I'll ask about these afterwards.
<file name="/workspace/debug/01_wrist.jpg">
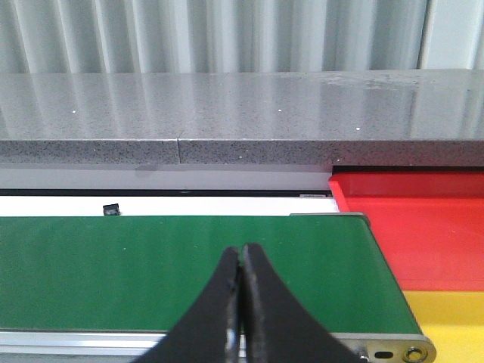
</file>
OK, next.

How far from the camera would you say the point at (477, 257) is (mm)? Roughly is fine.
Measured from the camera, the point at (477, 257) is 415 millimeters away.
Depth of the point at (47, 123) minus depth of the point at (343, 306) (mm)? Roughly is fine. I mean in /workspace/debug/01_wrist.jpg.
Behind the point at (343, 306), at a greater camera distance, sits the point at (47, 123), by 355 millimeters.
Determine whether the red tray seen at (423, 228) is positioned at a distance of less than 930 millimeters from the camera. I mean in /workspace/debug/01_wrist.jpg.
yes
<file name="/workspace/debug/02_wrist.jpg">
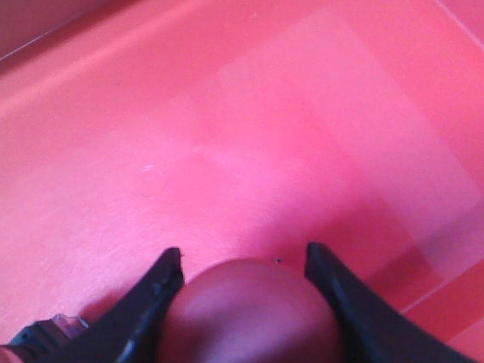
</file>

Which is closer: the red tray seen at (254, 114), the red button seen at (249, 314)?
Weighing the red tray seen at (254, 114) against the red button seen at (249, 314) for camera distance, the nearer is the red button.
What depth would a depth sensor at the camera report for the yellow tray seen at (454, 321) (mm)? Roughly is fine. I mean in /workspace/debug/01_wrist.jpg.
The distance between the lens and the yellow tray seen at (454, 321) is 323 millimeters.
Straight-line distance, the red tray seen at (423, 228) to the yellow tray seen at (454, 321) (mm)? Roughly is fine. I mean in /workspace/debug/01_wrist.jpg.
The straight-line distance between the red tray seen at (423, 228) and the yellow tray seen at (454, 321) is 168 millimeters.
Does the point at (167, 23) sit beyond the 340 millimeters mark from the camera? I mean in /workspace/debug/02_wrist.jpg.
no
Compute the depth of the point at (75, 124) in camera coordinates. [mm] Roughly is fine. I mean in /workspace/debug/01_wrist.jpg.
The depth of the point at (75, 124) is 605 millimeters.
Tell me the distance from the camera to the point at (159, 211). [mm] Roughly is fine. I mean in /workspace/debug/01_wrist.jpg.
The point at (159, 211) appears at a camera distance of 535 millimeters.
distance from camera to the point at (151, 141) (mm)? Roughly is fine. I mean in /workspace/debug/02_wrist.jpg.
Seen from the camera, the point at (151, 141) lies at a depth of 210 millimeters.
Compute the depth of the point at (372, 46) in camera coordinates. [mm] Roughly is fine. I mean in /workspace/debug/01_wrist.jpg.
The point at (372, 46) appears at a camera distance of 980 millimeters.
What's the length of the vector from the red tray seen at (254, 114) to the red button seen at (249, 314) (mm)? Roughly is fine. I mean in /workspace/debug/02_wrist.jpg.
Between the red tray seen at (254, 114) and the red button seen at (249, 314), the distance is 135 millimeters.
